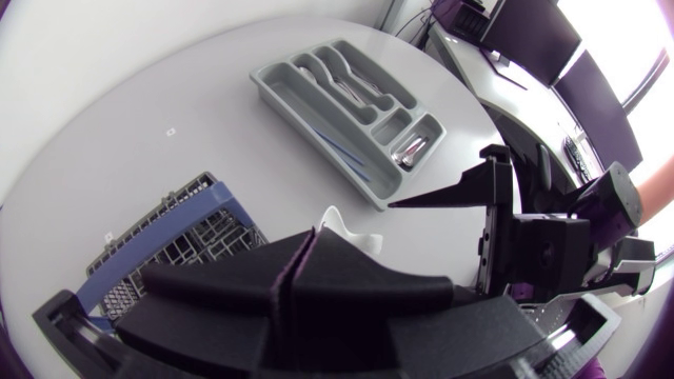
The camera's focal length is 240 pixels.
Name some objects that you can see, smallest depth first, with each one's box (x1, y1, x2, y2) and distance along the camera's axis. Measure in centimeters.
1. dishwasher cutlery basket: [86, 173, 267, 322]; 22.5 cm
2. gray cutlery tray: [250, 40, 447, 211]; 49.4 cm

